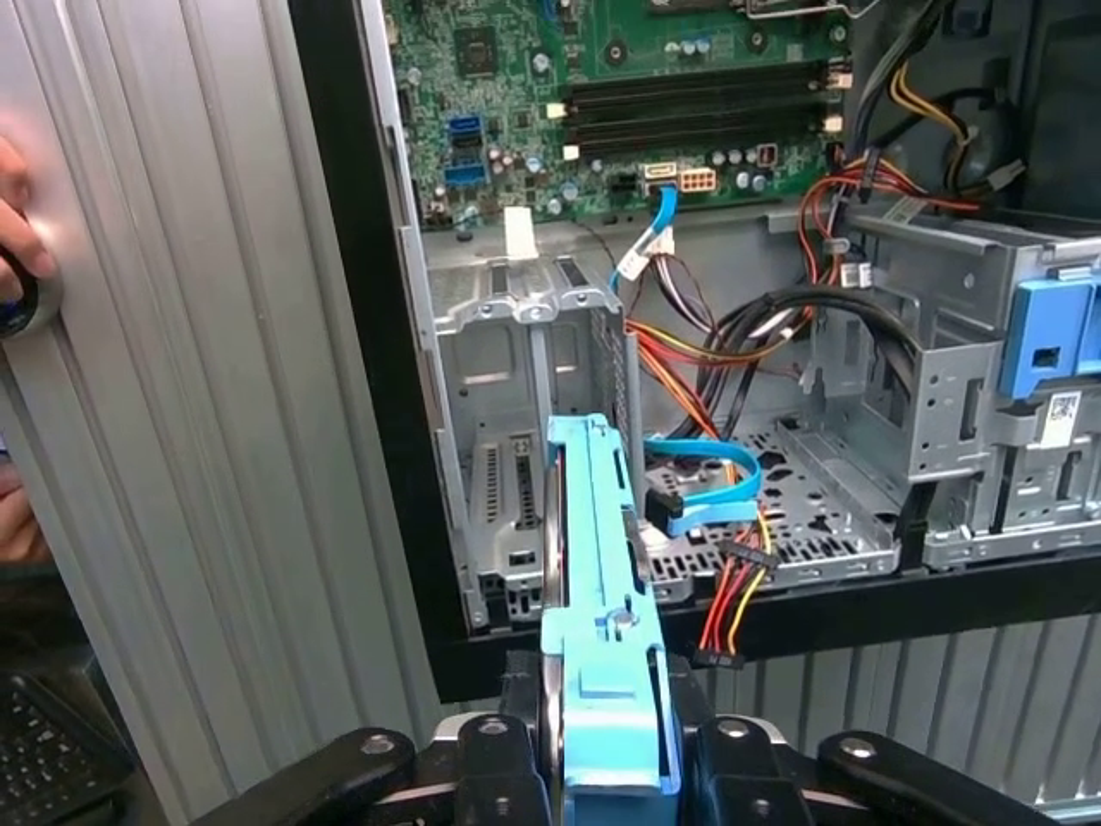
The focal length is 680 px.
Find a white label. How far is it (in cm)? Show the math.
Location: (1064, 405)
Opposite edges: (1054, 447), (1067, 393)
Size in the image = √((1067 - 1054)² + (447 - 393)²) = 56 px
Real size ≈ 2.4 cm
Depth = focal length · real size / size in the image = 680 · 2.4 / 56 = 29.1 cm
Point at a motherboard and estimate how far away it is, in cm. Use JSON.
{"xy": [556, 107], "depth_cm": 34.8}
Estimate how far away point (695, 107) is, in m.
0.361
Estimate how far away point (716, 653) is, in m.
0.291
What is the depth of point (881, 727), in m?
0.583
